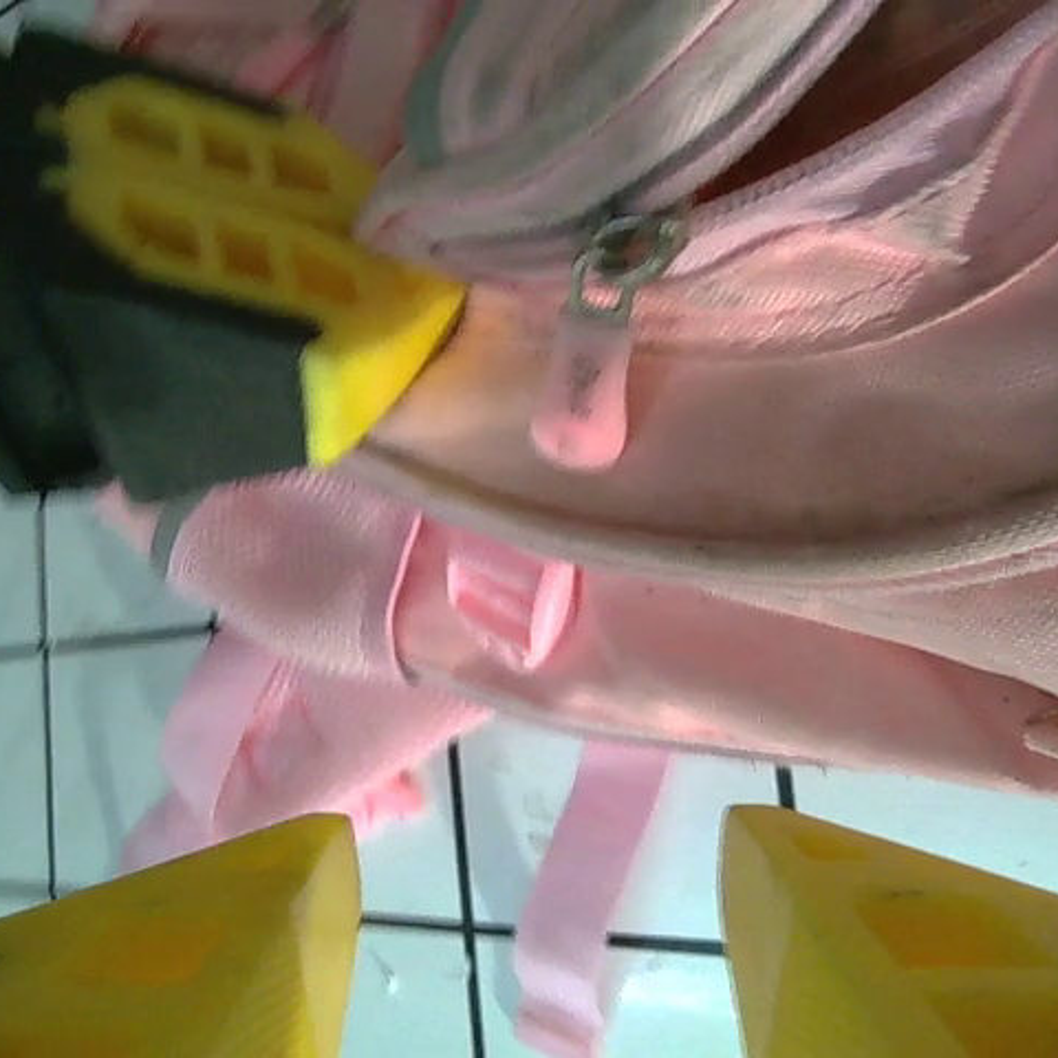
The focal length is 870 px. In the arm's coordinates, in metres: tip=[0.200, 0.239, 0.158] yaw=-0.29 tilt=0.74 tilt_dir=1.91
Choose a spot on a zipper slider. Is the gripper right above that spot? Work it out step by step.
Zipper slider: at (578, 419)
Where the gripper would land: (812, 726)
Gap right in the picture ~ -0.006 m
Gap up in the picture ~ 0.055 m
Picture right, in the arm's axes = (cos(yaw), sin(yaw)) = (cos(-0.29), sin(-0.29)) = (0.958, -0.286)
Picture up, in the arm's axes = (-sin(yaw), cos(yaw)) = (0.286, 0.958)
Move = gap right * picture right + gap up * picture up = -0.006 * (0.958, -0.286) + 0.055 * (0.286, 0.958) = (0.010, 0.054) m
Target = tip + move = (0.200, 0.239) + (0.010, 0.054) = (0.210, 0.293) m
Distance to move = sqrt(0.010**2 + 0.054**2) = 0.055 m
Lined up (within 0.02 m)? 0.055 >= 0.02, so no
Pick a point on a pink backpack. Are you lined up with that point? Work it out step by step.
Pink backpack: at (810, 441)
Where the gripper would land: (812, 726)
Gap right in the picture ~ 0.024 m
Gap up in the picture ~ 0.048 m
Picture right, in the arm's axes = (cos(yaw), sin(yaw)) = (cos(-0.29), sin(-0.29)) = (0.958, -0.286)
Picture up, in the arm's axes = (-sin(yaw), cos(yaw)) = (0.286, 0.958)
Move = gap right * picture right + gap up * picture up = 0.024 * (0.958, -0.286) + 0.048 * (0.286, 0.958) = (0.037, 0.039) m
Target = tip + move = (0.200, 0.239) + (0.037, 0.039) = (0.237, 0.278) m
Distance to move = sqrt(0.037**2 + 0.039**2) = 0.054 m
Lined up (within 0.02 m)? 0.054 >= 0.02, so no
